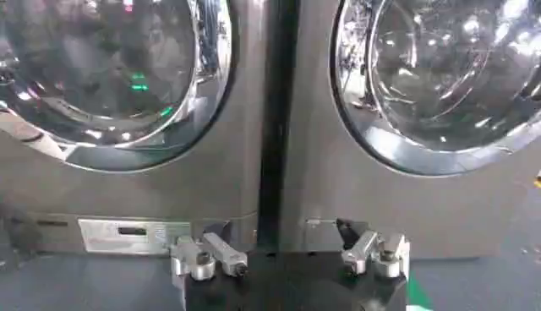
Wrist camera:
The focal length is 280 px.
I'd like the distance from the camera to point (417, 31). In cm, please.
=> Approx. 67.0 centimetres
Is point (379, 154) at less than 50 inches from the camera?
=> Yes
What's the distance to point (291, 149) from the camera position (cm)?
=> Approx. 70.7 centimetres
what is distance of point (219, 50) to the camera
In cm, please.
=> Approx. 58.4 centimetres
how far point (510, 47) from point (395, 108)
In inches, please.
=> Approx. 12.2 inches
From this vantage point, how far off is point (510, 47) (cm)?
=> Approx. 69.0 centimetres
